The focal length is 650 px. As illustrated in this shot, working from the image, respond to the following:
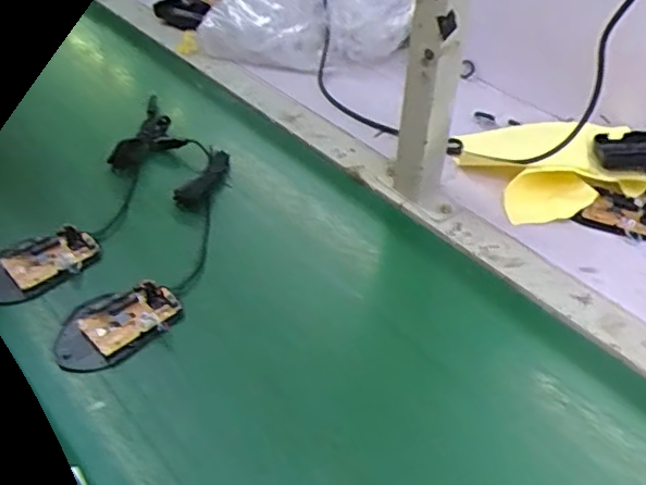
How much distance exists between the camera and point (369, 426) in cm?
51.1

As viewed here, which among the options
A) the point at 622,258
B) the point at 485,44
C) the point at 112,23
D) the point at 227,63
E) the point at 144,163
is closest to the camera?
the point at 622,258

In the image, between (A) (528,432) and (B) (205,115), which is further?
(B) (205,115)

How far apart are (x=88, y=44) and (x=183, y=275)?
682mm

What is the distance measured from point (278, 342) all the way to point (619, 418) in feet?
0.94

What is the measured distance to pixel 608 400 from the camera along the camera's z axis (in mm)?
522

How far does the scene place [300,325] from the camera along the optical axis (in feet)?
1.93

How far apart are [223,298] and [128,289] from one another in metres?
0.09

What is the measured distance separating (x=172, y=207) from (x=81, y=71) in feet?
1.66

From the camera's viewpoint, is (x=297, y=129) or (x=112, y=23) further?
(x=112, y=23)

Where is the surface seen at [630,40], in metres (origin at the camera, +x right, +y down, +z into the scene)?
(0.328, -0.215, 0.689)

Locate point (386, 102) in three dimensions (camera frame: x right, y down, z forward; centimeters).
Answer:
(9.3, -20.3, 94.1)

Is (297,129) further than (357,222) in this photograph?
Yes

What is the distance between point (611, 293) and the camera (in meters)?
0.62

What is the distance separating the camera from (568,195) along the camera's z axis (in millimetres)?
697

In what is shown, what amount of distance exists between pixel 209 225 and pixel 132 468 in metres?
0.28

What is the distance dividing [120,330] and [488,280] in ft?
1.13

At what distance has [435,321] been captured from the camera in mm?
582

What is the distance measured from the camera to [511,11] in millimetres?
858

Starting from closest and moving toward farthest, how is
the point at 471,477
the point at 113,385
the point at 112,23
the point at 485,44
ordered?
the point at 471,477 < the point at 113,385 < the point at 485,44 < the point at 112,23

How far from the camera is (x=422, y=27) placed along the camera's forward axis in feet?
1.90

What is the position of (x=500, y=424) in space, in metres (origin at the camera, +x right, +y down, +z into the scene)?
(0.137, 0.140, 0.497)

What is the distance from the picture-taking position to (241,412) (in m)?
0.53
